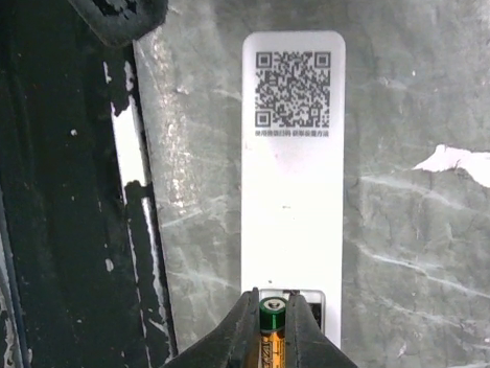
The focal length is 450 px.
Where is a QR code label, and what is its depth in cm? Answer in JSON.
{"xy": [294, 74], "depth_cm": 15.2}
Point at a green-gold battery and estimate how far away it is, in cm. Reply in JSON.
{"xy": [272, 306], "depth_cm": 14.5}
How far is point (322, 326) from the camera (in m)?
0.157
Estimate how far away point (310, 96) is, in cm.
15.2
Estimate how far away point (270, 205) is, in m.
0.155
